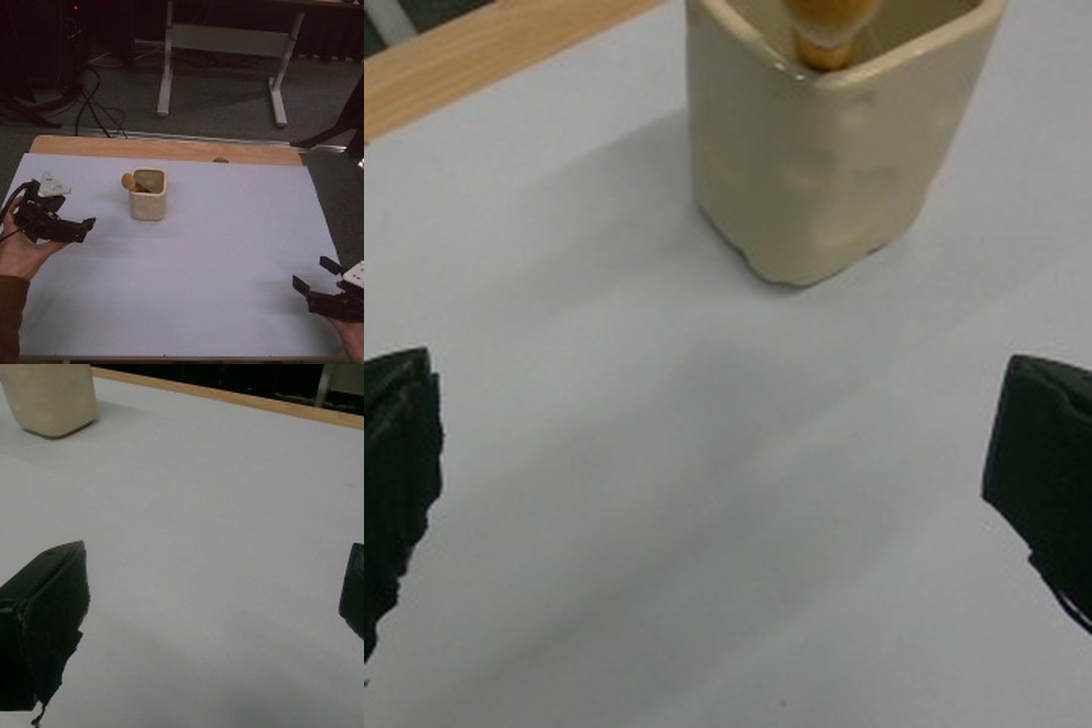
- How far is the cup at (835, 128) from where the picture was taken? Tell me briefly.
- About 0.201 m.
- What's the distance to the point at (713, 349) from the camera position? Tell me briefly.
- Somewhere near 0.266 m.
- How far is the point at (635, 571) from where the picture was taken? Tell me briefly.
- 0.224 m from the camera.
- Who is nearer to the camera, the point at (556, 240) or the point at (959, 53)? Tell me briefly.
- The point at (959, 53), by the look of it.
